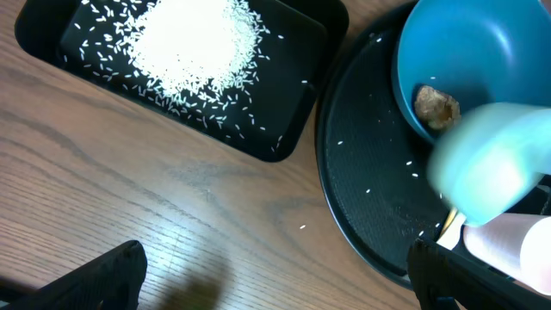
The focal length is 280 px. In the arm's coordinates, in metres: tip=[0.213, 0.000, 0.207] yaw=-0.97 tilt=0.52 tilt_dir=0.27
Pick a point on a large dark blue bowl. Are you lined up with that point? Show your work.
Large dark blue bowl: pixel (473, 52)
Where the gripper would land: (240, 191)
Gap right in the image ≈ 0.287 m
Gap up in the image ≈ 0.174 m
Image right, in the arm's axes = (cos(yaw), sin(yaw)) = (cos(-0.97), sin(-0.97)) = (0.565, -0.825)
Image up, in the arm's axes = (-sin(yaw), cos(yaw)) = (0.825, 0.565)
Move = gap right × image right + gap up × image up = 0.287 × (0.565, -0.825) + 0.174 × (0.825, 0.565) = (0.306, -0.138) m
Goal = tip + move = (0.213, 0.000) + (0.306, -0.138) = (0.519, -0.138) m
Length of the move = √(0.306² + (-0.138)²) = 0.336 m
Lined up (within 0.02 m)? 0.336 ≥ 0.02, so no
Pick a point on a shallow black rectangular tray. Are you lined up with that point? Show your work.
Shallow black rectangular tray: pixel (311, 21)
Where the gripper would land: (240, 191)
Gap right in the image ≈ 0.077 m
Gap up in the image ≈ 0.196 m
Image right, in the arm's axes = (cos(yaw), sin(yaw)) = (cos(-0.97), sin(-0.97)) = (0.565, -0.825)
Image up, in the arm's axes = (-sin(yaw), cos(yaw)) = (0.825, 0.565)
Move = gap right × image right + gap up × image up = 0.077 × (0.565, -0.825) + 0.196 × (0.825, 0.565) = (0.205, 0.047) m
Goal = tip + move = (0.213, 0.000) + (0.205, 0.047) = (0.418, 0.047) m
Length of the move = √(0.205² + 0.047²) = 0.210 m
Lined up (within 0.02 m)? 0.210 ≥ 0.02, so no
